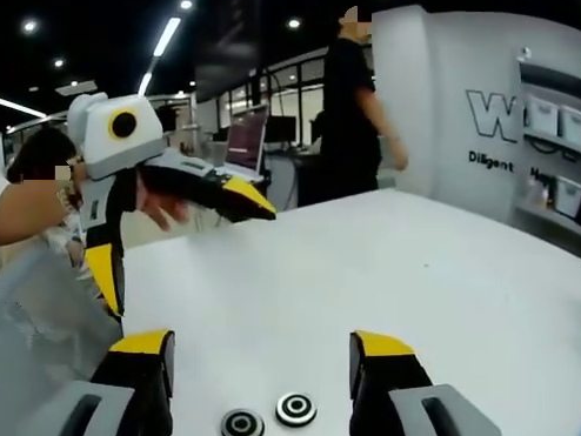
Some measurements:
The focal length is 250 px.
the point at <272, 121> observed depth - 2.70m
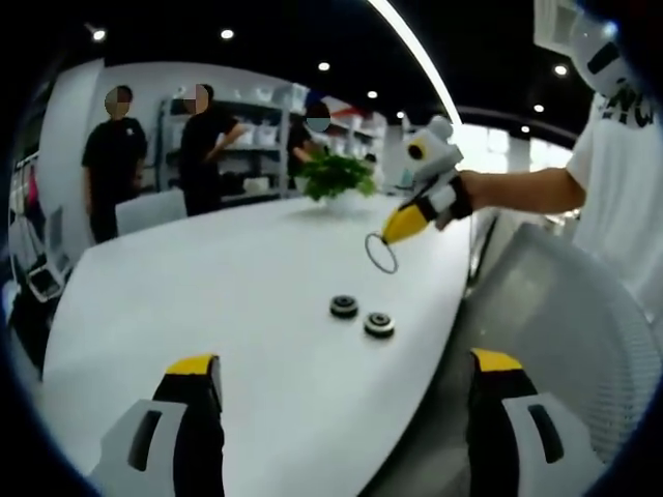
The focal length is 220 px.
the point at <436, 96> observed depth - 3.51m
